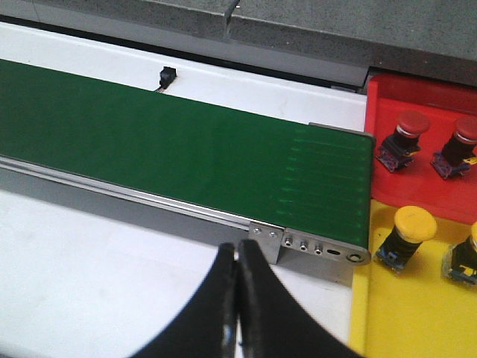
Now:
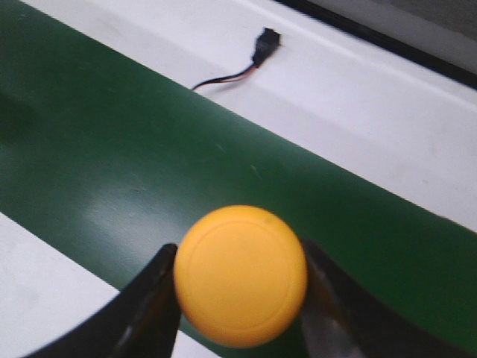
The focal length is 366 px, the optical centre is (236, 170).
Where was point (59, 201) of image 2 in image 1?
[50, 148]
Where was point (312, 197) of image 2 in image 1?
[206, 121]
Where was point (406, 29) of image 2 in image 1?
[248, 54]
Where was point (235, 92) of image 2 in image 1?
hidden
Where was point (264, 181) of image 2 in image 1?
[177, 119]
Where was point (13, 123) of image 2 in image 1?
[10, 118]
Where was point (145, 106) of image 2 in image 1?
[97, 97]
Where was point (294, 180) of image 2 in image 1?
[194, 116]
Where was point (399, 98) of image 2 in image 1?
[255, 91]
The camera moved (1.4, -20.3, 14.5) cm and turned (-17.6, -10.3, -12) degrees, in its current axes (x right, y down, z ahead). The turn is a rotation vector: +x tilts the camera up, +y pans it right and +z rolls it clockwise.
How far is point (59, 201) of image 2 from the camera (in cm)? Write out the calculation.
In image 1: (50, 148)
Lens distortion: small
Corrected for the turn = (50, 148) rotated by (17.6, 10.3, 12) degrees = (136, 3)
Disparity in y = 3 - 201 = -198 px
Pixels from centre = 3 - 170 = -167 px
Depth = (focal length * move down - pixels from centre * move ahead) / disparity = (366 * (-20.3) - (-167) * 14.5) / (-198) = (-7429.8 - (-2421.5)) / (-198) = -5008.3 / (-198) = 25.3 cm
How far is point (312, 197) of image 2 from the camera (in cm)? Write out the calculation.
In image 1: (206, 121)
Lens distortion: small
Corrected for the turn = (206, 121) rotated by (17.6, 10.3, 12) degrees = (297, -1)
Disparity in y = -1 - 197 = -198 px
Pixels from centre = -1 - 170 = -171 px
Depth = (focal length * move down - pixels from centre * move ahead) / disparity = (366 * (-20.3) - (-171) * 14.5) / (-198) = (-7429.8 - (-2479.5)) / (-198) = -4950.3 / (-198) = 25.0 cm
